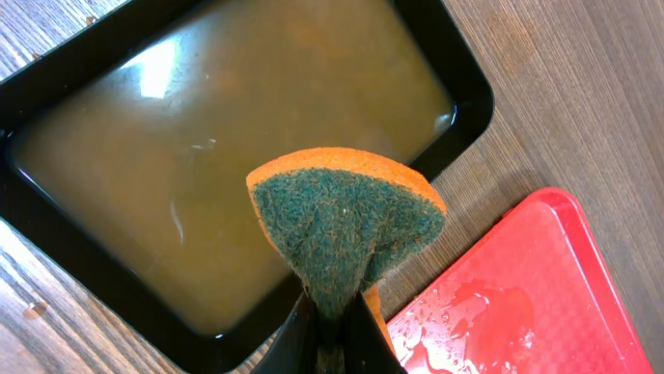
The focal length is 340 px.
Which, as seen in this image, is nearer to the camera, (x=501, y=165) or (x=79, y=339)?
(x=79, y=339)

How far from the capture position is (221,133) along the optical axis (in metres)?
0.218

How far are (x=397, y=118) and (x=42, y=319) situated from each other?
266 millimetres

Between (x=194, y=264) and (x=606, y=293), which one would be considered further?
(x=606, y=293)

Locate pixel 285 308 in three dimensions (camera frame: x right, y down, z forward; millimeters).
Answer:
(-31, 80, 225)

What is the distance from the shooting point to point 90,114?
19.4cm

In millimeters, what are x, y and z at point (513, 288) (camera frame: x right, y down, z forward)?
(170, 95, 315)

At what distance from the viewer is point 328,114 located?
0.788 feet

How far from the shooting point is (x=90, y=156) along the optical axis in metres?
0.195

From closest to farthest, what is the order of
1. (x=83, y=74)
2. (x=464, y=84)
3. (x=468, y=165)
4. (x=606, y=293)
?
1. (x=83, y=74)
2. (x=464, y=84)
3. (x=468, y=165)
4. (x=606, y=293)

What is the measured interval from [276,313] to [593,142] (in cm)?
34.8

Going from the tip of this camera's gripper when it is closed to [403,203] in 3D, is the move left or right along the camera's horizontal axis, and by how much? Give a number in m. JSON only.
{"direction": "right", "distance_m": 0.018}

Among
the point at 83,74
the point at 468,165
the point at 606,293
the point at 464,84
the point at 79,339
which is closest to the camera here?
the point at 83,74

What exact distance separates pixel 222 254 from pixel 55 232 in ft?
0.296

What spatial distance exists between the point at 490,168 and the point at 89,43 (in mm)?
298

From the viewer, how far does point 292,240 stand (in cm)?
8.3

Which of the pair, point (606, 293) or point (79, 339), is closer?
point (79, 339)

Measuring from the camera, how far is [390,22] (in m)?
0.248

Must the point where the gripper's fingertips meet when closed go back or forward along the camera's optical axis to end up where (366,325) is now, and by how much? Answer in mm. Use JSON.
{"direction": "back", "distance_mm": 25}

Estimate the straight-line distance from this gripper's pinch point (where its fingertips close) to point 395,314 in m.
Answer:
0.204

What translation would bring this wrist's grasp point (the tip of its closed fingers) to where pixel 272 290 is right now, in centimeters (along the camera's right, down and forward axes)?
(-4.1, 3.8, 14.1)

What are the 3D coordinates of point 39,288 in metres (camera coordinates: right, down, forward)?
(-0.175, 0.060, 0.199)

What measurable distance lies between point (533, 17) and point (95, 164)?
14.36 inches

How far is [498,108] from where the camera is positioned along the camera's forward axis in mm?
295

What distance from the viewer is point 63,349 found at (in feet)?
0.675

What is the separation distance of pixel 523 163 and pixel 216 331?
29.4 cm

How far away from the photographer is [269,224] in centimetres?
8.4
